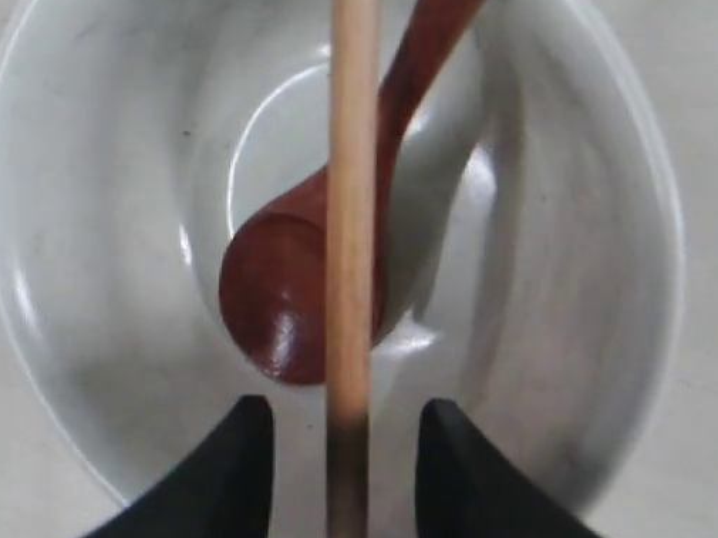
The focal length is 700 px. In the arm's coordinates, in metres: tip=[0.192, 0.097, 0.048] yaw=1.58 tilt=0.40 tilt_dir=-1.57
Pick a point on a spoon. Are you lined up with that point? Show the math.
Spoon: pixel (285, 295)
Spot straight below the gripper: (416, 346)
Offset right in the picture ~ -0.025 m
Offset up in the picture ~ 0.016 m
Picture right, in the arm's axes = (cos(yaw), sin(yaw)) = (cos(1.58), sin(1.58)) = (-0.009, 1.000)
Picture up, in the arm's axes = (-sin(yaw), cos(yaw)) = (-1.000, -0.009)
Move = offset right * picture right + offset up * picture up = -0.025 * (-0.009, 1.000) + 0.016 * (-1.000, -0.009) = (-0.016, -0.025) m
New position = tip + move = (0.192, 0.097) + (-0.016, -0.025) = (0.176, 0.072) m
Distance to move = sqrt((-0.016)**2 + (-0.025)**2) = 0.030 m
Lined up (within 0.02 m)? 0.030 >= 0.02, so no
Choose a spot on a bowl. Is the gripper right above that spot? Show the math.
Bowl: pixel (86, 245)
Spot straight below the gripper: (416, 346)
Offset right in the picture ~ -0.070 m
Offset up in the picture ~ 0.024 m
Picture right, in the arm's axes = (cos(yaw), sin(yaw)) = (cos(1.58), sin(1.58)) = (-0.009, 1.000)
Picture up, in the arm's axes = (-sin(yaw), cos(yaw)) = (-1.000, -0.009)
Move = offset right * picture right + offset up * picture up = -0.070 * (-0.009, 1.000) + 0.024 * (-1.000, -0.009) = (-0.023, -0.070) m
New position = tip + move = (0.192, 0.097) + (-0.023, -0.070) = (0.169, 0.027) m
Distance to move = sqrt((-0.023)**2 + (-0.070)**2) = 0.074 m
Lined up (within 0.02 m)? 0.074 >= 0.02, so no
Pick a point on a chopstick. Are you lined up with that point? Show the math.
Chopstick: pixel (353, 174)
Spot straight below the gripper: (416, 346)
Offset right in the picture ~ 0.003 m
Offset up in the picture ~ 0.053 m
Picture right, in the arm's axes = (cos(yaw), sin(yaw)) = (cos(1.58), sin(1.58)) = (-0.009, 1.000)
Picture up, in the arm's axes = (-sin(yaw), cos(yaw)) = (-1.000, -0.009)
Move = offset right * picture right + offset up * picture up = 0.003 * (-0.009, 1.000) + 0.053 * (-1.000, -0.009) = (-0.053, 0.003) m
New position = tip + move = (0.192, 0.097) + (-0.053, 0.003) = (0.139, 0.100) m
Distance to move = sqrt((-0.053)**2 + 0.003**2) = 0.053 m
Lined up (within 0.02 m)? 0.053 >= 0.02, so no
